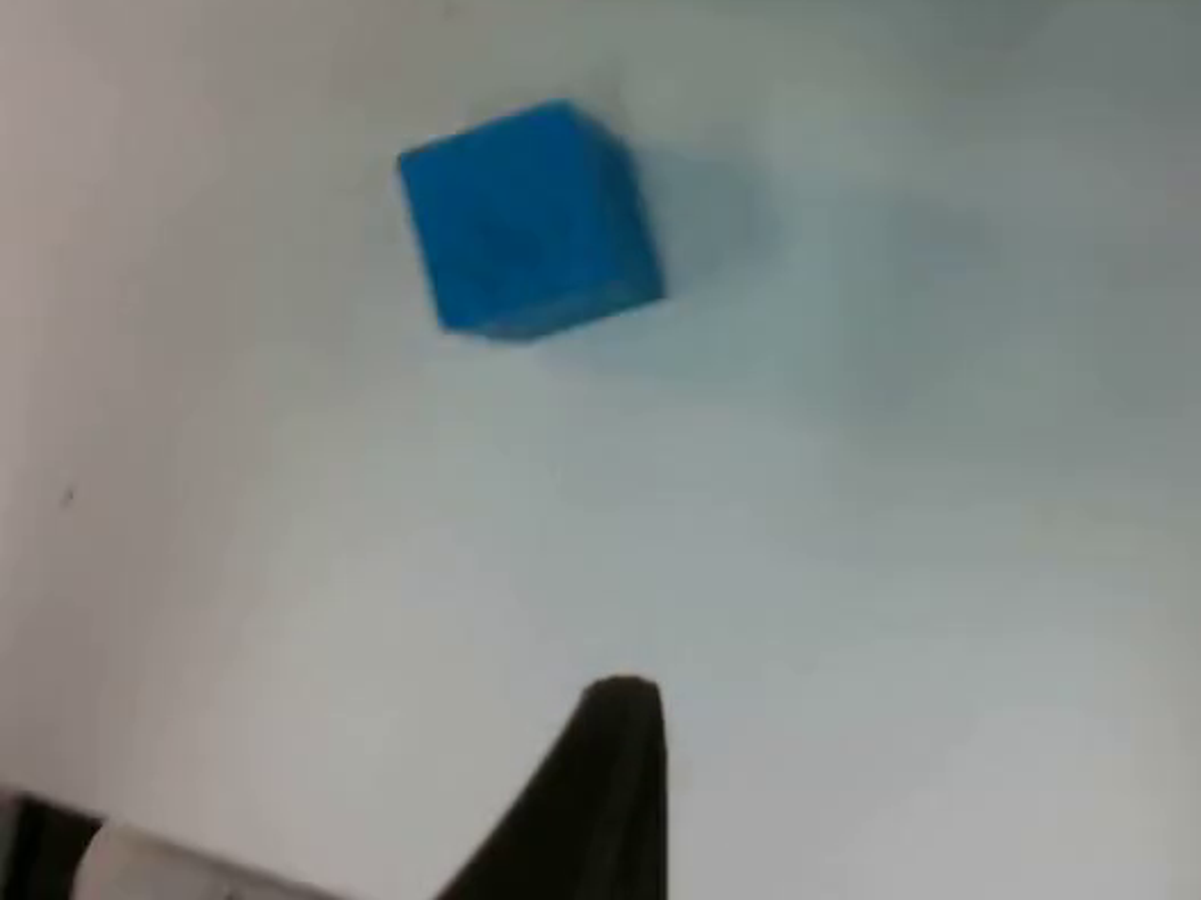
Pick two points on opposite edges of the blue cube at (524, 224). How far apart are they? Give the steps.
Actual span ≈ 6.1 cm
Edge pixels: (423, 252), (639, 194)
Apparent span = sqrt((639 - 423)^2 + (252 - 194)^2) = 224 px
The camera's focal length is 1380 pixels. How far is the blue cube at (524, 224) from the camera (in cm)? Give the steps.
Depth = focal length * actual span / apparent span = 1380 * 6.1 / 224 = 37.6 cm
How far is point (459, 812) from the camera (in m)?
0.399
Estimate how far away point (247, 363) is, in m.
0.423
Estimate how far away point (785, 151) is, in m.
0.381
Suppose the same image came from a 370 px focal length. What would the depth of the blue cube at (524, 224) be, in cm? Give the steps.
Depth = focal length * actual span / apparent span = 370 * 6.1 / 224 = 10.1 cm
